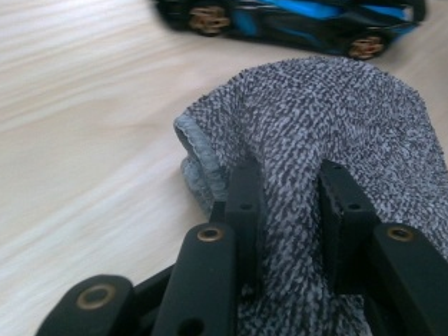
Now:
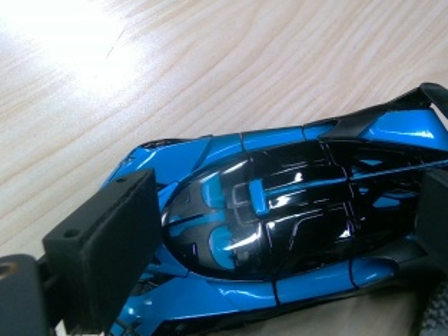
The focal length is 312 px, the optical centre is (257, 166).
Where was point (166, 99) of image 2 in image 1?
out of view
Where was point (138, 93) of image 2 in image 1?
out of view
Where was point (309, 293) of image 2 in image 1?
[293, 11]
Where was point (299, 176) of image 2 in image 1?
out of view
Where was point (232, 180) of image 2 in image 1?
out of view
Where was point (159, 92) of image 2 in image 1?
out of view
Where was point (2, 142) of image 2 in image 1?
out of view
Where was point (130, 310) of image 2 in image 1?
out of view
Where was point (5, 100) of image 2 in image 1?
out of view
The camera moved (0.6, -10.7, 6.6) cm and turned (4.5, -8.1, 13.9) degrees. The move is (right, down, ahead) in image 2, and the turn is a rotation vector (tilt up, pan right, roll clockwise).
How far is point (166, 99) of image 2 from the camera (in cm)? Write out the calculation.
In image 1: out of view, so can't triangulate
Depth ≈ 15.5 cm
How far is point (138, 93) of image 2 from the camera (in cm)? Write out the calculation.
In image 1: out of view, so can't triangulate
Depth ≈ 15.6 cm
